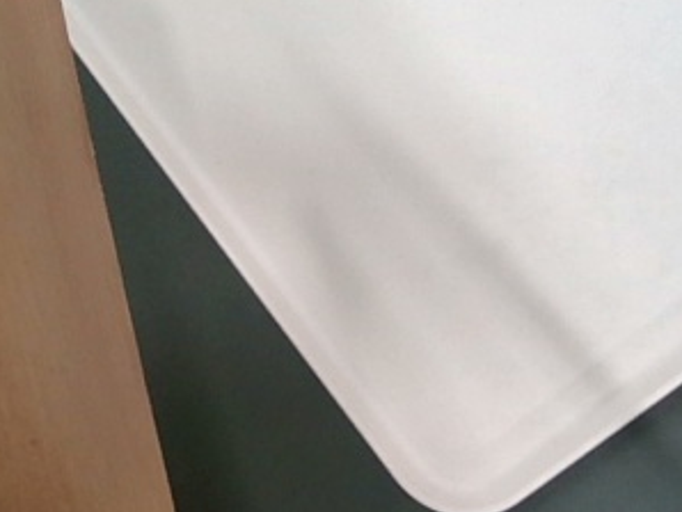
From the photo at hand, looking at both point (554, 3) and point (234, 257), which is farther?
point (234, 257)

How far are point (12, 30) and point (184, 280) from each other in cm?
20.1

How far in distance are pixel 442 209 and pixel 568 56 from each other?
0.073m

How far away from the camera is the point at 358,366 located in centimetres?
36.5

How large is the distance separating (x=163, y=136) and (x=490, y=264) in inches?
6.22

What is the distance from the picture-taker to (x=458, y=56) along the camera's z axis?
34.7 cm

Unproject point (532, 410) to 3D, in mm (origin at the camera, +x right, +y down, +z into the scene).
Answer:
(74, 60, 339)

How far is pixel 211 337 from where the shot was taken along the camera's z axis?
1.293ft

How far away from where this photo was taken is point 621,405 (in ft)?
1.064

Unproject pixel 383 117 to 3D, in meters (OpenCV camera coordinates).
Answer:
(0.017, -0.055, 0.359)

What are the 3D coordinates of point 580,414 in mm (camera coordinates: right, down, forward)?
(91, 61, 332)

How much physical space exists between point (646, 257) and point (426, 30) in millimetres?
121

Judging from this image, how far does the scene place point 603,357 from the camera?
1.076 feet

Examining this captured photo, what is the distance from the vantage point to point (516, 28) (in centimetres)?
33.8

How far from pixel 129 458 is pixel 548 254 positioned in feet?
0.619

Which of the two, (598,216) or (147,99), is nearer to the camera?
(598,216)

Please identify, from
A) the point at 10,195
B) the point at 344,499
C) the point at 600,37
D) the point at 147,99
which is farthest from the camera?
the point at 147,99

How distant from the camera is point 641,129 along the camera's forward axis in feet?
1.055

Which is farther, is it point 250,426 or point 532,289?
point 250,426

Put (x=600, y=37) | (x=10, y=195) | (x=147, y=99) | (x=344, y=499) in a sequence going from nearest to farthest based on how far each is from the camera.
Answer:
(x=10, y=195) → (x=600, y=37) → (x=344, y=499) → (x=147, y=99)

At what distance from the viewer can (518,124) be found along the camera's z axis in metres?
0.339

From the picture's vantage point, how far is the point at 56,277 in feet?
0.651
